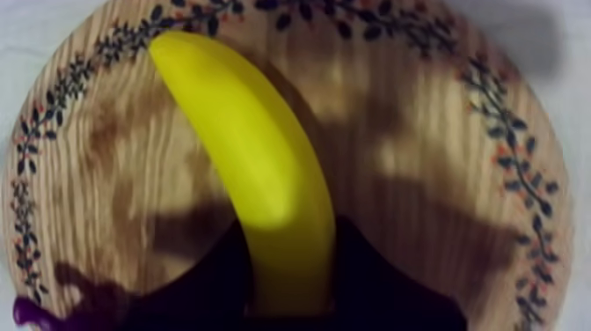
How far from the camera would you say point x=369, y=201 is? Tell me briefly.
Maybe 5.2 inches.

Say the depth of point x=572, y=240. Tell me briefly.
The depth is 4.7 inches.

In three-dimensional space, how far apart are point x=361, y=136 and point x=128, y=220? Tell me briefly.
Approximately 4.3 inches.

